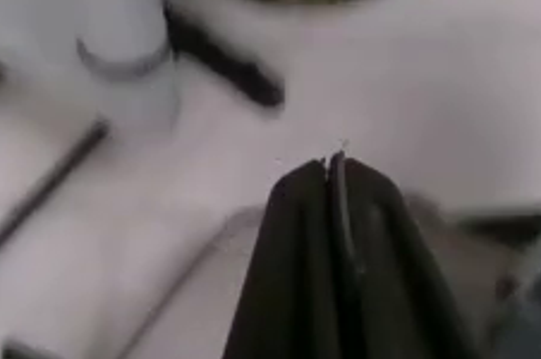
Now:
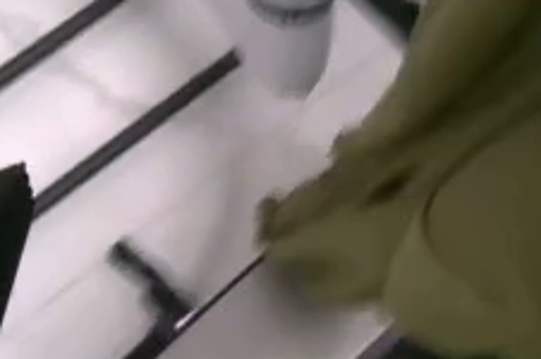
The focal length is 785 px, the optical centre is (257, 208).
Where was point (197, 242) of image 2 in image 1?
[84, 325]
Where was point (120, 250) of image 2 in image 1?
[7, 350]
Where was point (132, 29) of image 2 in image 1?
out of view
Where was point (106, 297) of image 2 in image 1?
out of view
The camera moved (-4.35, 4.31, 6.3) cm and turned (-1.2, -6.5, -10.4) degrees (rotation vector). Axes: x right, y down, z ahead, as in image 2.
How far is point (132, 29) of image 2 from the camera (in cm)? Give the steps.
Same point in image 1: out of view, so can't triangulate
Depth: about 85.4 cm
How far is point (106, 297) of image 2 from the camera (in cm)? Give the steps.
Same point in image 1: out of view, so can't triangulate
Depth: about 76.8 cm
